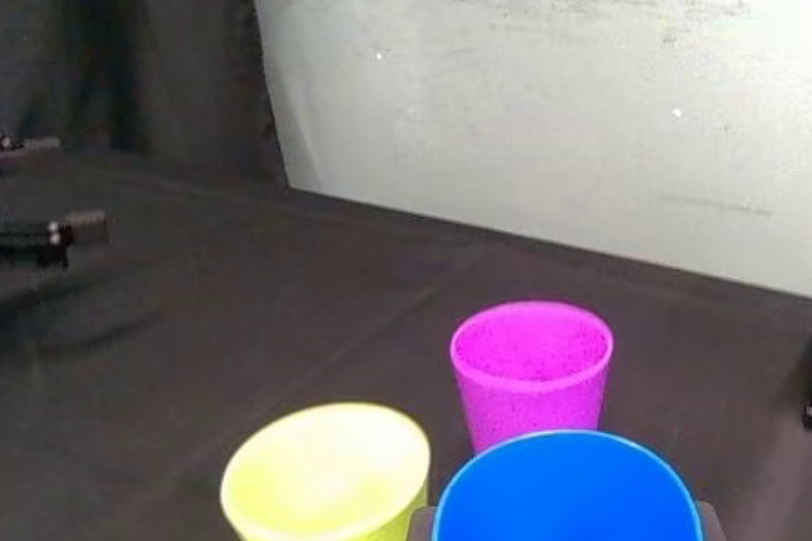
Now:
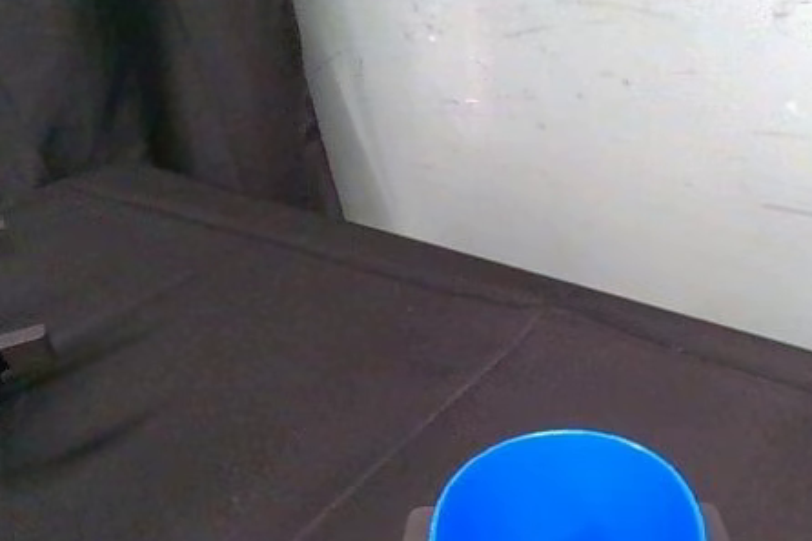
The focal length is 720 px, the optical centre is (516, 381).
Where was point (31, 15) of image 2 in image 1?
[19, 9]
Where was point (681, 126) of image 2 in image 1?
[592, 130]
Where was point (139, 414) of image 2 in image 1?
[150, 315]
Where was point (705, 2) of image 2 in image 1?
[609, 29]
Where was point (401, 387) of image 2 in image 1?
[372, 295]
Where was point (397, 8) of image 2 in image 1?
[349, 28]
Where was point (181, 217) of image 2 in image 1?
[159, 188]
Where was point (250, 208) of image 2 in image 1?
[222, 182]
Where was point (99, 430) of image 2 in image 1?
[117, 326]
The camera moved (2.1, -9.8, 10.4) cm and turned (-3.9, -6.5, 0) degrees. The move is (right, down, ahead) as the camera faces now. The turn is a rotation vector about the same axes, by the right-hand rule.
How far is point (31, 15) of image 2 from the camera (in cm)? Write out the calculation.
In image 1: (19, 9)
Lens distortion: small
Corrected for the turn = (19, 9) rotated by (3.9, 6.5, 0) degrees = (116, -27)
Shift in x = 116 - 31 = 85 px
Pixels from centre = 116 - 516 = -400 px
Depth = (focal length * move right - pixels from centre * move ahead) / shift = (720 * 2.1 - (-400) * 10.4) / 85 = (1512 - (-4160)) / 85 = 5672 / 85 = 66.7 cm
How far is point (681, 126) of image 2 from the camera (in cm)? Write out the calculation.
In image 1: (592, 130)
Lens distortion: small
Corrected for the turn = (592, 130) rotated by (3.9, 6.5, 0) degrees = (679, 68)
Shift in y = 68 - 126 = -58 px
Pixels from centre = 68 - 381 = -313 px
Depth = (focal length * move down - pixels from centre * move ahead) / shift = (720 * (-9.8) - (-313) * 10.4) / (-58) = (-7056 - (-3255.2)) / (-58) = -3800.8 / (-58) = 65.5 cm
